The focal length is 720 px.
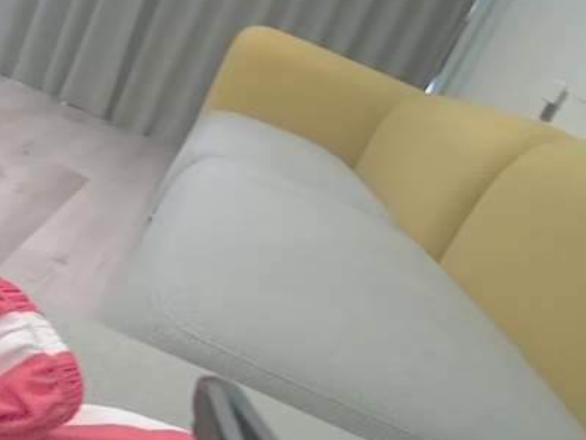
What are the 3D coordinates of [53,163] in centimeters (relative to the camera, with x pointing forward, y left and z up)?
(249.0, 81.2, 21.7)

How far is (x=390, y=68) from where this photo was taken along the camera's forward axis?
13.113 ft

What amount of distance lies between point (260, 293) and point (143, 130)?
325.5cm

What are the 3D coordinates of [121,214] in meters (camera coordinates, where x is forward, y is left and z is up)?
(2.263, 0.518, 0.027)

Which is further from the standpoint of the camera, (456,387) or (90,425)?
(456,387)

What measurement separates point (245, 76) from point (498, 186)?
1525 mm

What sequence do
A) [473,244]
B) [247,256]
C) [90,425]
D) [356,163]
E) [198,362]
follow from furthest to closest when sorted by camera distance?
[356,163] → [473,244] → [247,256] → [198,362] → [90,425]

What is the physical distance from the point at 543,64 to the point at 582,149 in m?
1.282

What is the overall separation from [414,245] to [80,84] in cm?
266.6

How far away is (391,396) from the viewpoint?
0.734 m

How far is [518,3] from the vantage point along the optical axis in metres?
3.382

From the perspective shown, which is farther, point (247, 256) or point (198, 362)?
point (247, 256)

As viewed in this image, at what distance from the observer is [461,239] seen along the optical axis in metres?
1.774

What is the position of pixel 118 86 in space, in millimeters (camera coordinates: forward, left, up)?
(3867, 893, 714)

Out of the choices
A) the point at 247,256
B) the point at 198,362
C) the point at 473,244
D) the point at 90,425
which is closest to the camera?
the point at 90,425

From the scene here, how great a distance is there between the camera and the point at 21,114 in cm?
299.1

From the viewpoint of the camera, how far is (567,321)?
122.5cm

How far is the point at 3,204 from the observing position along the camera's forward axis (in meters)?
1.816

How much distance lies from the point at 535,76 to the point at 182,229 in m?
2.101

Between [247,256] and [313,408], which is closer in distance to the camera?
[313,408]

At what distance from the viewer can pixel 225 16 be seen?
3.855 meters

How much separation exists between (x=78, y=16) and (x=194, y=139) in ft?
6.283

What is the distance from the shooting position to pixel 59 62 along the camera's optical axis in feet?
12.458
